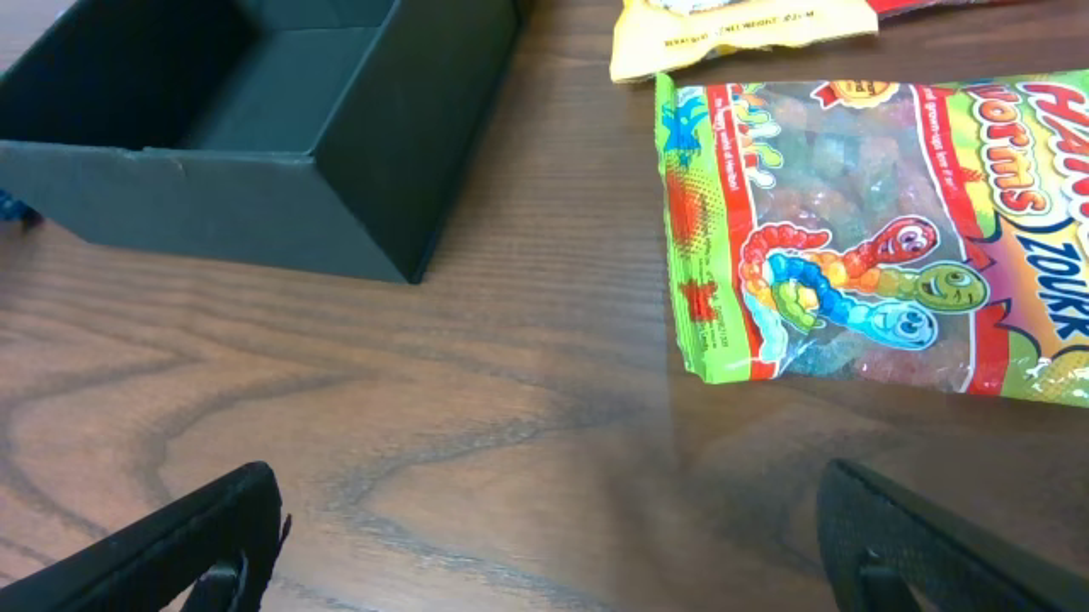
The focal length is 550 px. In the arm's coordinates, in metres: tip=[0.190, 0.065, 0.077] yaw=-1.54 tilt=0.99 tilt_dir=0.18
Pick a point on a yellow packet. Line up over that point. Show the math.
Yellow packet: at (674, 33)
Going straight down, the gripper lands at: (605, 563)
Offset right in the image ≈ 0.048 m
Offset up in the image ≈ 0.227 m
Image right, in the arm's axes = (cos(yaw), sin(yaw)) = (cos(-1.54), sin(-1.54)) = (0.031, -1.000)
Image up, in the arm's axes = (-sin(yaw), cos(yaw)) = (1.000, 0.031)
Move = offset right · image right + offset up · image up = 0.048 · (0.031, -1.000) + 0.227 · (1.000, 0.031) = (0.228, -0.041) m
Goal = tip + move = (0.190, 0.065) + (0.228, -0.041) = (0.418, 0.024) m
Length of the move = √(0.228² + (-0.041)²) = 0.232 m
Already lined up (within 0.02 m)? 0.232 ≥ 0.02, so no
